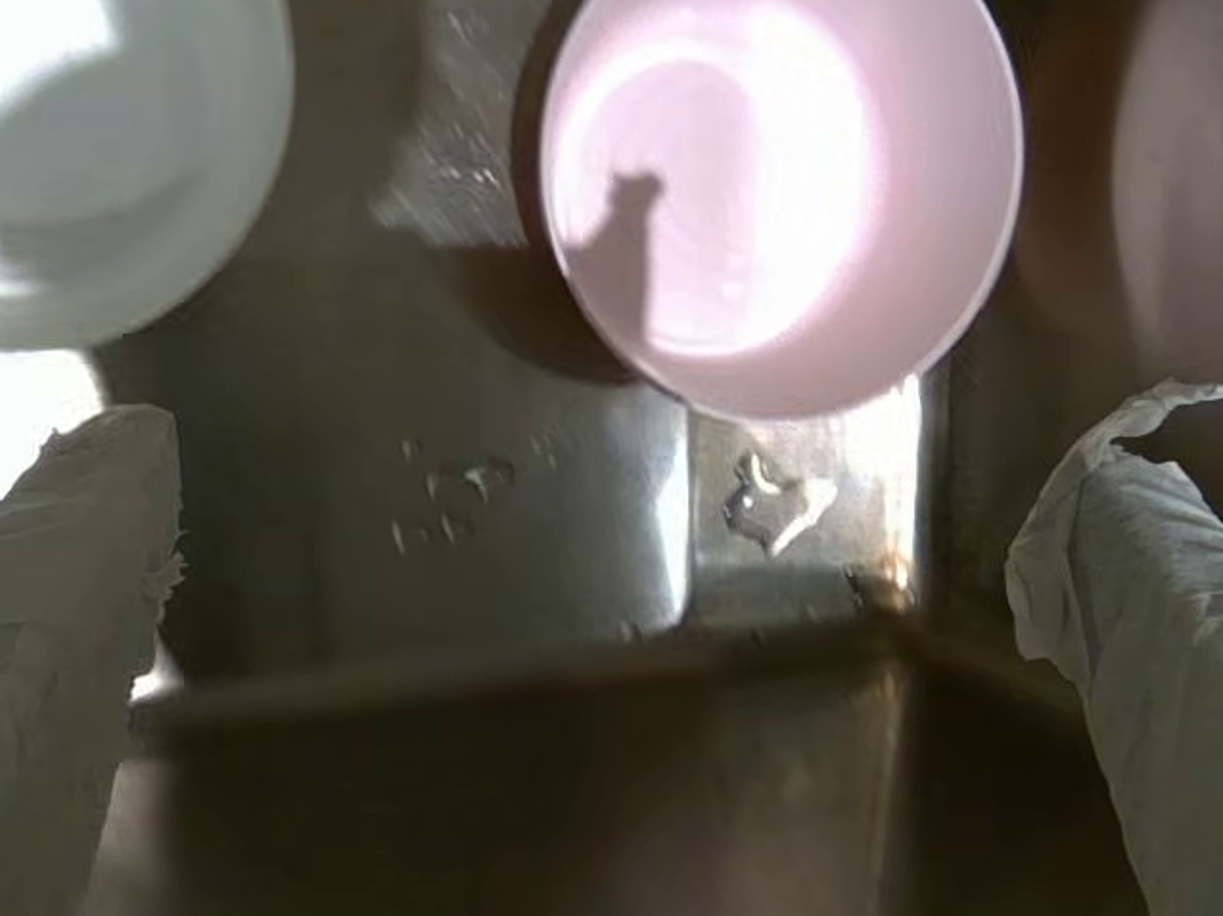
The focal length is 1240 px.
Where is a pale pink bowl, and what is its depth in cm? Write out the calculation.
Position in the image: (784, 94)
Edges: (541, 153), (1020, 153)
Size in the image = 1020 - 541 = 479 px
Physical size ≈ 12.0 cm
Distance = focal length · physical size / size in the image = 1240 · 12.0 / 479 = 31.1 cm
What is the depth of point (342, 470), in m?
0.31
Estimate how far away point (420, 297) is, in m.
0.31
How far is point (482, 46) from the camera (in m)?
0.31
